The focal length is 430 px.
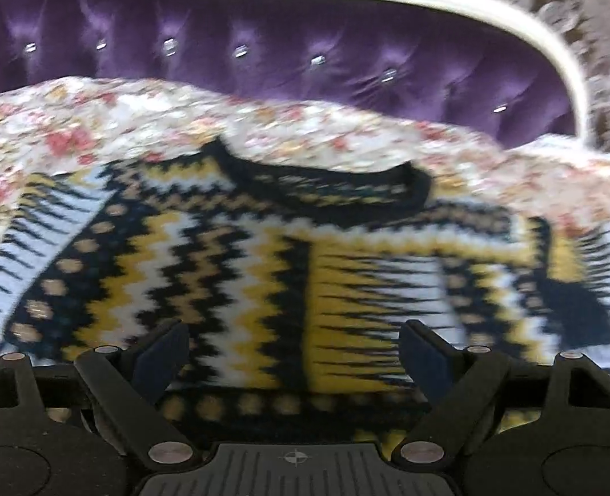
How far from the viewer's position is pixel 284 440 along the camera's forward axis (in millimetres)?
161

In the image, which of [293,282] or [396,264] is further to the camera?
[396,264]

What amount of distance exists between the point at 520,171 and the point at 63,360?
50.8 cm

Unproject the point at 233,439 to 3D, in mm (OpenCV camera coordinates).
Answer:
(-28, 77, 158)

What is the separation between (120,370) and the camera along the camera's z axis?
0.094m

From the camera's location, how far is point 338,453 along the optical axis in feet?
0.205

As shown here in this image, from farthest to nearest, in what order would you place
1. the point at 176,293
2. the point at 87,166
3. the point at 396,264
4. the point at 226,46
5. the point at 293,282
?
the point at 226,46 → the point at 87,166 → the point at 396,264 → the point at 293,282 → the point at 176,293

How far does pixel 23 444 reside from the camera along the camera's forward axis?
0.054m

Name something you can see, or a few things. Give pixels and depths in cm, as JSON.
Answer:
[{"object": "purple tufted headboard", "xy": [242, 38], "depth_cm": 47.0}]

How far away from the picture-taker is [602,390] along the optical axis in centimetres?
7.2

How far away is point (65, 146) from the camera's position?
0.293 meters

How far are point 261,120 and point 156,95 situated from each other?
115 millimetres

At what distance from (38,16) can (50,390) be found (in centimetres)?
51.0

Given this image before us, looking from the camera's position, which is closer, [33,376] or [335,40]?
[33,376]

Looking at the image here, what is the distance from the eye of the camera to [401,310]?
9.01 inches

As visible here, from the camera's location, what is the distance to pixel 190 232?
0.246 m

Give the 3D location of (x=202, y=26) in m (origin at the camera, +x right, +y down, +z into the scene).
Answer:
(-0.124, -0.269, 0.459)

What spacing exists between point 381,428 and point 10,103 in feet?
1.488
